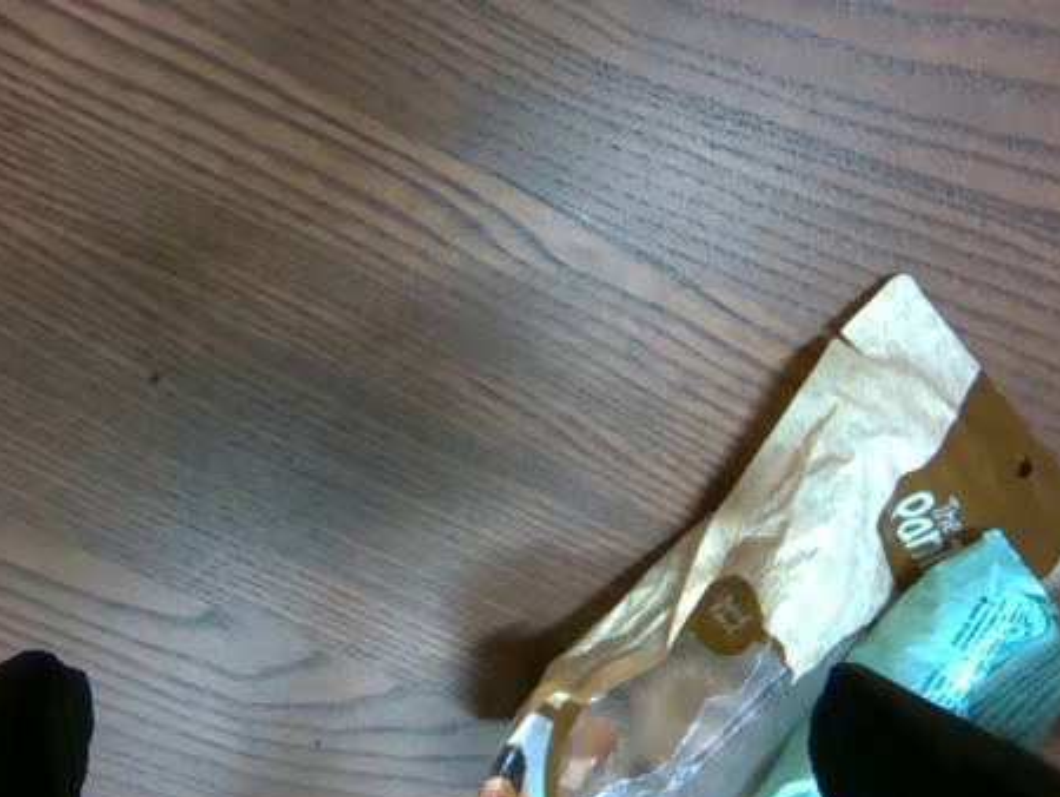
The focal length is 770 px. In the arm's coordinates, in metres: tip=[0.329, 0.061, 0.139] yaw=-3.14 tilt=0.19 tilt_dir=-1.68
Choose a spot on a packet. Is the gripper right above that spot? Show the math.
Packet: at (898, 468)
Where the gripper would land: (429, 411)
Error right in the image ≈ 0.135 m
Error up in the image ≈ -0.010 m
Image right, in the arm's axes = (cos(yaw), sin(yaw)) = (cos(-3.14), sin(-3.14)) = (-1.000, -0.002)
Image up, in the arm's axes = (-sin(yaw), cos(yaw)) = (0.002, -1.000)
Move = error right × image right + error up × image up = 0.135 × (-1.000, -0.002) + (-0.010) × (0.002, -1.000) = (-0.135, 0.010) m
Goal = tip + move = (0.329, 0.061) + (-0.135, 0.010) = (0.194, 0.071) m
Distance to move = √((-0.135)² + 0.010²) = 0.135 m
Lined up (within 0.02 m)? 0.135 ≥ 0.02, so no
